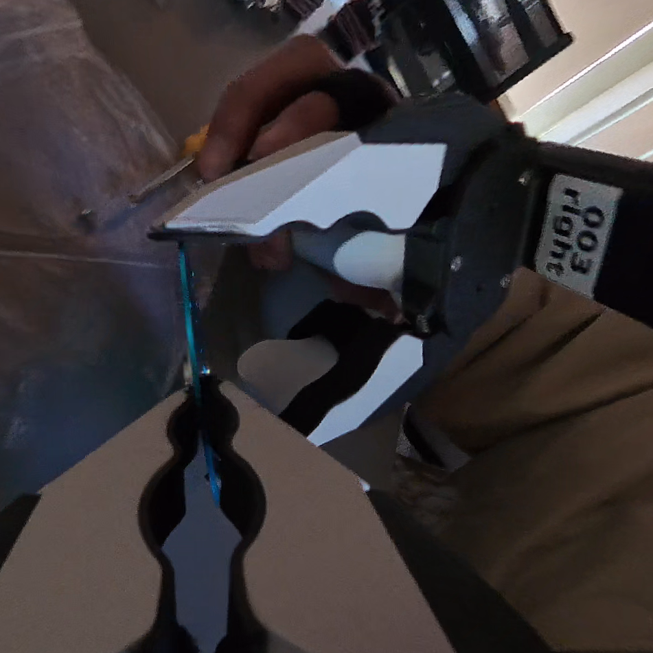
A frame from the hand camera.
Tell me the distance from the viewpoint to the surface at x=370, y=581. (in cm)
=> Depth: 7.6 centimetres.
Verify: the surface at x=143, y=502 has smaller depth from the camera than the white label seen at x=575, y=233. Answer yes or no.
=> yes
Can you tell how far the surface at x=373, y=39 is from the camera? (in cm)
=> That's 65.8 centimetres.
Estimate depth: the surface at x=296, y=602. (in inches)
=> 2.8 inches, roughly.
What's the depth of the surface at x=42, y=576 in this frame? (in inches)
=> It's 2.6 inches away.
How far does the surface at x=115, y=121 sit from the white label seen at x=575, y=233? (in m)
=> 0.191 metres or so.
